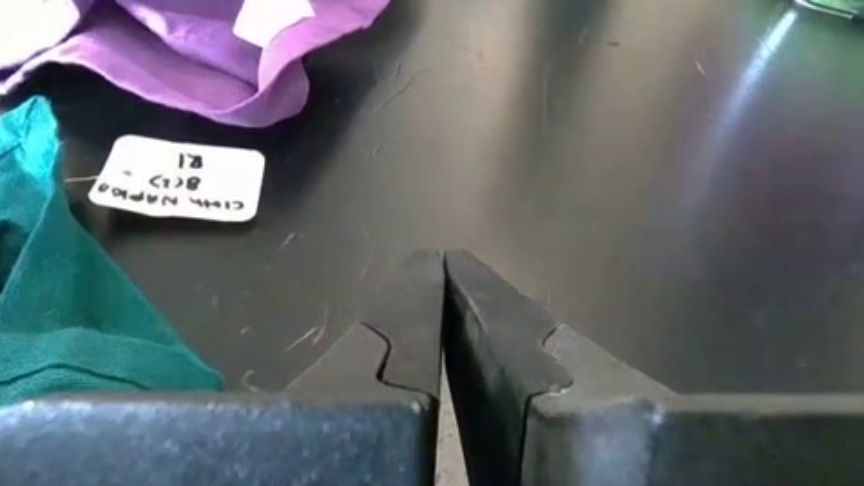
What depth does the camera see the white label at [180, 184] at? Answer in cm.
approximately 18.9 centimetres
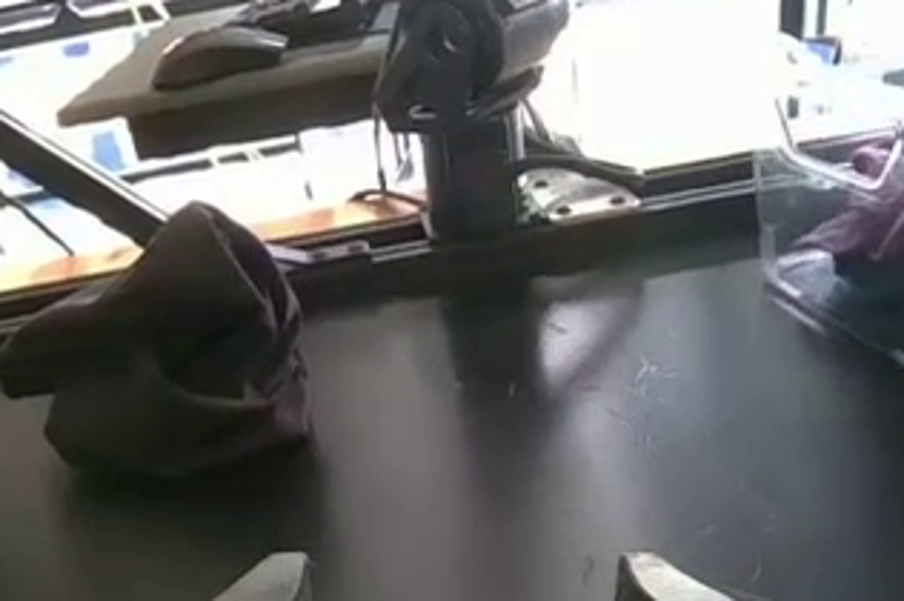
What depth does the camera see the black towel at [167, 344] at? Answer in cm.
approximately 35.7 centimetres
